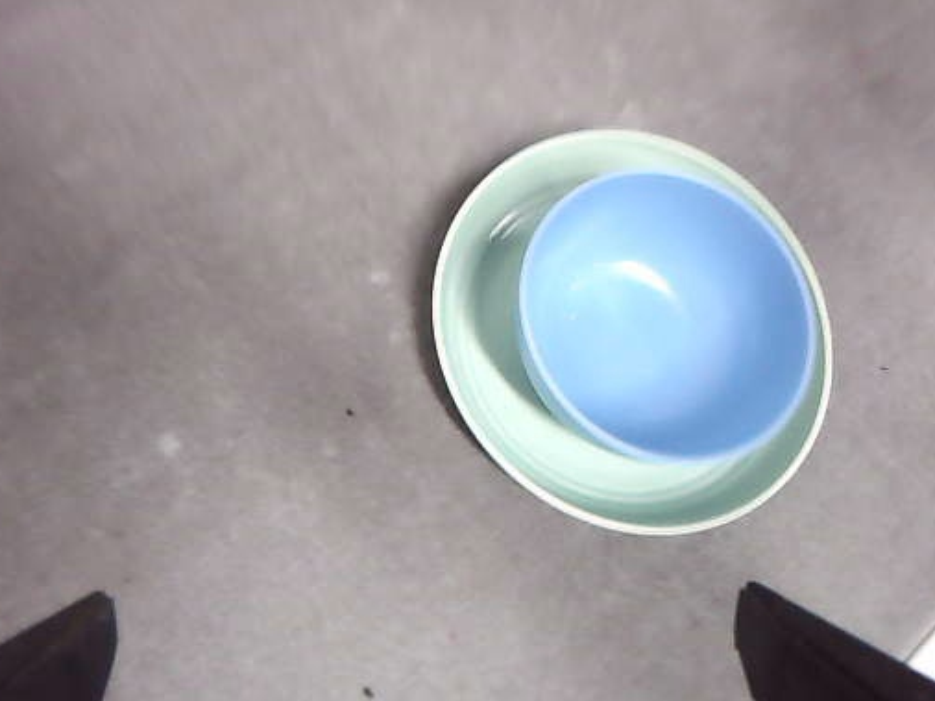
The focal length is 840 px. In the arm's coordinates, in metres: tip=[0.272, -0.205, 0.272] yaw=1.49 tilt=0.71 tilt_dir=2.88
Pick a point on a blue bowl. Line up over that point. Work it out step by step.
Blue bowl: at (667, 315)
Spot straight below the gripper: (344, 674)
Offset right in the picture: about 0.159 m
Offset up in the picture: about 0.173 m
Picture right, in the arm's axes = (cos(yaw), sin(yaw)) = (cos(1.49), sin(1.49)) = (0.081, 0.997)
Picture up, in the arm's axes = (-sin(yaw), cos(yaw)) = (-0.997, 0.081)
Move = offset right * picture right + offset up * picture up = 0.159 * (0.081, 0.997) + 0.173 * (-0.997, 0.081) = (-0.160, 0.173) m
Target = tip + move = (0.272, -0.205) + (-0.160, 0.173) = (0.112, -0.032) m
Length of the move = sqrt((-0.160)^2 + 0.173^2) = 0.236 m
Lined up already (within 0.02 m)? 0.236 >= 0.02, so no
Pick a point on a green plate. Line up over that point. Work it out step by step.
Green plate: at (481, 319)
Spot straight below the gripper: (344, 674)
Offset right in the picture: about 0.061 m
Offset up in the picture: about 0.163 m
Picture right, in the arm's axes = (cos(yaw), sin(yaw)) = (cos(1.49), sin(1.49)) = (0.081, 0.997)
Picture up, in the arm's axes = (-sin(yaw), cos(yaw)) = (-0.997, 0.081)
Move = offset right * picture right + offset up * picture up = 0.061 * (0.081, 0.997) + 0.163 * (-0.997, 0.081) = (-0.158, 0.074) m
Target = tip + move = (0.272, -0.205) + (-0.158, 0.074) = (0.114, -0.131) m
Length of the move = sqrt((-0.158)^2 + 0.074^2) = 0.174 m
Lined up already (within 0.02 m)? 0.174 >= 0.02, so no
